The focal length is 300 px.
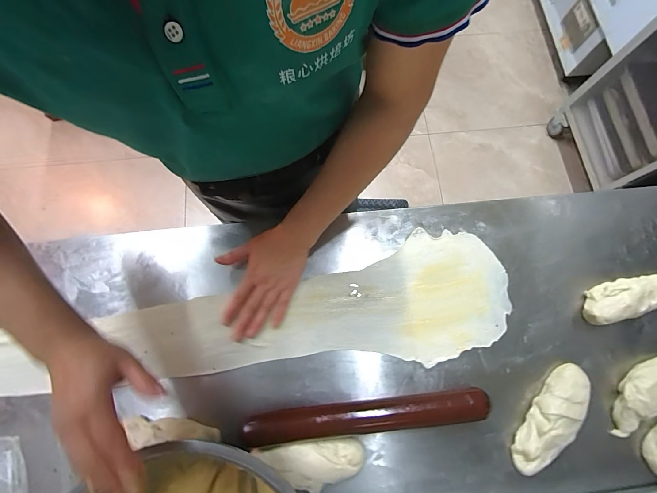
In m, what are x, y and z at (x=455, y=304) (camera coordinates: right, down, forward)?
(0.191, 0.088, 0.447)

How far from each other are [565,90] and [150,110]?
2082 millimetres

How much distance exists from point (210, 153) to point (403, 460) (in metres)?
0.456

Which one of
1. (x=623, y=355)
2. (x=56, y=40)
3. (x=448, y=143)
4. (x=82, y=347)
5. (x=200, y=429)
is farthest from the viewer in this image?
(x=448, y=143)

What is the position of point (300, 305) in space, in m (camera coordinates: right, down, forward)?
(-0.042, 0.088, 0.448)

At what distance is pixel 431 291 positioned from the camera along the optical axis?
0.454m

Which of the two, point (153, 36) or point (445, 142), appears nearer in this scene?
point (153, 36)

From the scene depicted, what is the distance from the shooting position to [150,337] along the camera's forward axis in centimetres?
43.1

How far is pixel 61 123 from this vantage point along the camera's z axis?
4.774 ft

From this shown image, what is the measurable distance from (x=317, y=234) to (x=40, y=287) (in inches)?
12.04

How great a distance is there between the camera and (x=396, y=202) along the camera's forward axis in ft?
4.631

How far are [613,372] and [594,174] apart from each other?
50.35 inches

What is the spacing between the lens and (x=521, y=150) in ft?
4.920

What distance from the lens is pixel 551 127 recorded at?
1.507 metres

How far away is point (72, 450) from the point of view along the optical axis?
0.258 meters

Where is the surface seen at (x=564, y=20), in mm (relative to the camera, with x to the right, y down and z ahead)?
(1240, -1187, 1558)

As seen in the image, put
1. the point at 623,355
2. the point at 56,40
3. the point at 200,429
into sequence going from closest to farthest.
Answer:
the point at 56,40 → the point at 200,429 → the point at 623,355

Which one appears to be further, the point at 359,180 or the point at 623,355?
the point at 623,355

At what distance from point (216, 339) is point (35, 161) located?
5.679 ft

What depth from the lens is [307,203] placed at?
392mm

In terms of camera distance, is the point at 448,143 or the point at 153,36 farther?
the point at 448,143

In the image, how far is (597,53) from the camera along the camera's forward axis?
4.370ft

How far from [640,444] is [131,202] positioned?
1751 millimetres
